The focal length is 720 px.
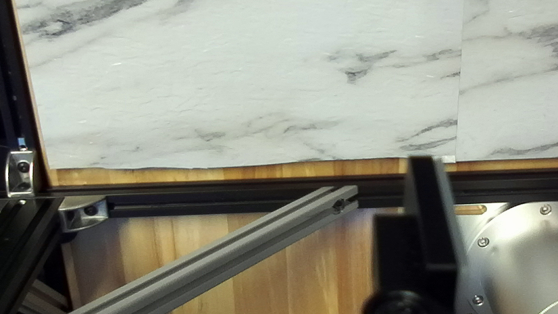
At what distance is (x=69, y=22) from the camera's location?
503 millimetres

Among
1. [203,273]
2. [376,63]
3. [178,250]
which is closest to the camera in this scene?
[203,273]

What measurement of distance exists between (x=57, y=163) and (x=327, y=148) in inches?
7.90

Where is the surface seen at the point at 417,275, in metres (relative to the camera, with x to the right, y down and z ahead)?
(0.021, 0.018, 0.108)

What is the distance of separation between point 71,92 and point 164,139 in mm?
72

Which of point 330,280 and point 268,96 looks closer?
point 268,96

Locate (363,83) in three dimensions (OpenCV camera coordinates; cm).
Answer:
(6.2, -5.3, 51.5)

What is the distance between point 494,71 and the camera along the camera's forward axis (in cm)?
50.9

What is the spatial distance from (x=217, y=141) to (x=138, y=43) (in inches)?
3.51

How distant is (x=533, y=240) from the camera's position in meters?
0.512

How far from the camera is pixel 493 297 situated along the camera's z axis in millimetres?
545

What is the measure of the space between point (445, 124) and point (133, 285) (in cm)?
25.2

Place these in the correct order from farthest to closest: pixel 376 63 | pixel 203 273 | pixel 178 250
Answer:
pixel 178 250 > pixel 376 63 > pixel 203 273

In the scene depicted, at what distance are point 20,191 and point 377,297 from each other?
0.480 meters

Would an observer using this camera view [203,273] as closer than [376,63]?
Yes

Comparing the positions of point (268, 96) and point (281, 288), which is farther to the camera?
point (281, 288)

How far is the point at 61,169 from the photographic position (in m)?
0.547

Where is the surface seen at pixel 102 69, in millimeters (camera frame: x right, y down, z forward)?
(-123, -62, 516)

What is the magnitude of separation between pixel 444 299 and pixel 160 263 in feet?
1.625

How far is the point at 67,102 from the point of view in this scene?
0.526 m

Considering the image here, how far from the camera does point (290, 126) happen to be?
52.9cm

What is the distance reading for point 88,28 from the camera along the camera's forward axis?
504 millimetres

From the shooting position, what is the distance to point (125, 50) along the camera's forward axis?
51.0cm
